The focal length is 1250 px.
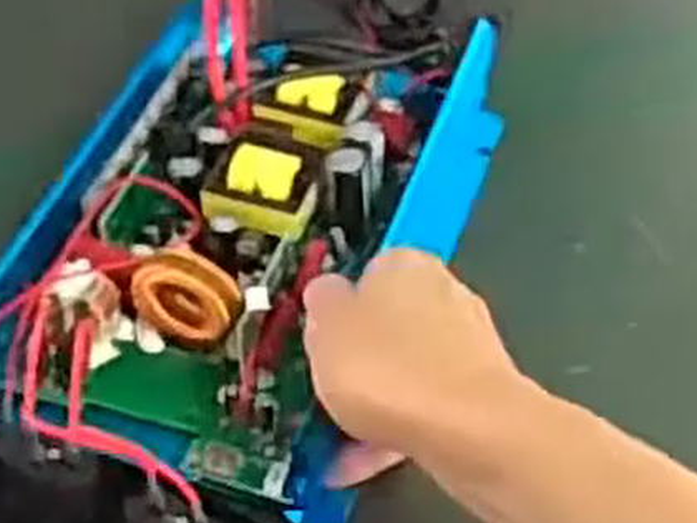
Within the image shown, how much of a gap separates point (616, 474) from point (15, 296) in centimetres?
26.3

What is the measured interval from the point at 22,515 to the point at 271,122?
0.21 meters

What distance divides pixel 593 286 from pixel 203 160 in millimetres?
778

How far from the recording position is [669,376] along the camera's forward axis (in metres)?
1.23

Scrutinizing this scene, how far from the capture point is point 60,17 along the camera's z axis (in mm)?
1268

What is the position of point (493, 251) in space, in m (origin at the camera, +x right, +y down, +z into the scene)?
(0.151, -0.010, 1.299)

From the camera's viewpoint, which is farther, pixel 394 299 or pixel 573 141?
pixel 573 141

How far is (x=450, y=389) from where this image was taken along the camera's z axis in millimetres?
371

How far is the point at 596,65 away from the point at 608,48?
0.02 meters

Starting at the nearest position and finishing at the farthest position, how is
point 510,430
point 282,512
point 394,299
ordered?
1. point 510,430
2. point 394,299
3. point 282,512

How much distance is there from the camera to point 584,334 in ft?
4.17

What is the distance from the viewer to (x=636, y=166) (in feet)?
4.01

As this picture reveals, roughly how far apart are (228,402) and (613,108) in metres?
0.81

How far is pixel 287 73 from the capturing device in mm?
587

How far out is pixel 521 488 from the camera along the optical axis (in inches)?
13.82

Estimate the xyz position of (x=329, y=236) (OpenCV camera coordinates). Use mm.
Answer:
(-8, -10, 543)

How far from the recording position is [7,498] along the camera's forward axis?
0.48m

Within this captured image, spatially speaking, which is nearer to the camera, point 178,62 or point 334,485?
point 334,485

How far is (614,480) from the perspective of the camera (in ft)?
1.09

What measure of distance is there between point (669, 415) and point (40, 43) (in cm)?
71.8

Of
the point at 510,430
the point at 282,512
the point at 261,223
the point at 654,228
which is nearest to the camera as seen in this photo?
the point at 510,430

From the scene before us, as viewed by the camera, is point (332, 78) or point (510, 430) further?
point (332, 78)

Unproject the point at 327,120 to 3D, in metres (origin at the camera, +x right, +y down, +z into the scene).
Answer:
(-0.009, -0.063, 0.577)
